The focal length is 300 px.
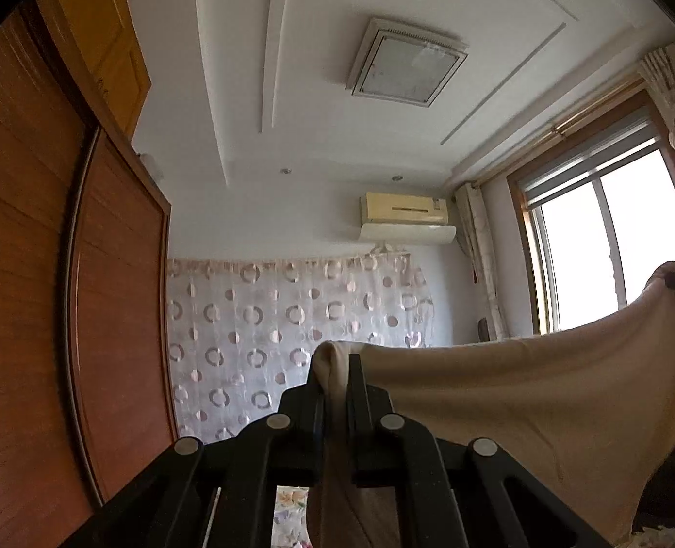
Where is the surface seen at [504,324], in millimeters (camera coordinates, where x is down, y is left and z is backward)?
(394, -1355, -2137)

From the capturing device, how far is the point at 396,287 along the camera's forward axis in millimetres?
2354

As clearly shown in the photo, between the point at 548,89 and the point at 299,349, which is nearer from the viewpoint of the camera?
the point at 548,89

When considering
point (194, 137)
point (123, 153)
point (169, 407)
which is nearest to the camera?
point (123, 153)

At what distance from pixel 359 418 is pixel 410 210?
2.372m

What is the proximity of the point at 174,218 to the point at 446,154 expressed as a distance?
2.183 metres

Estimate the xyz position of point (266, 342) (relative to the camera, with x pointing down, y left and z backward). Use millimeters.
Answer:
(485, 508, -2067)

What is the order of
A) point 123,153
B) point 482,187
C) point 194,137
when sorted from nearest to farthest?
point 123,153
point 194,137
point 482,187

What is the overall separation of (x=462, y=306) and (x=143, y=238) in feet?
7.963

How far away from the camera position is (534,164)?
1.816m

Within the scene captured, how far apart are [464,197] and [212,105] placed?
6.857 ft

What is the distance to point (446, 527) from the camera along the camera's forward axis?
0.123 feet

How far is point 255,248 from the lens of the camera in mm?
2176

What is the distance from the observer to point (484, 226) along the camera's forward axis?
227.0 centimetres

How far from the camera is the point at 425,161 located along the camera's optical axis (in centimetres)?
225.8

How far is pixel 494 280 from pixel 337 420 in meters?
2.471

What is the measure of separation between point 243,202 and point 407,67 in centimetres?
156.1

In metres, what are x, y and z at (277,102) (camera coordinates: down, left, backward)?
(-1.007, 0.347, -1.524)

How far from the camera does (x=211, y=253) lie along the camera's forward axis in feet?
6.871

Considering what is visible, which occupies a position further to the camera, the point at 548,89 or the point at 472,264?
the point at 472,264

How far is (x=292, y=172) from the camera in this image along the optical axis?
233.3cm

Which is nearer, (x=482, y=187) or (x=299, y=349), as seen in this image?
(x=299, y=349)

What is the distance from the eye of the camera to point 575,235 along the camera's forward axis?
1585 millimetres
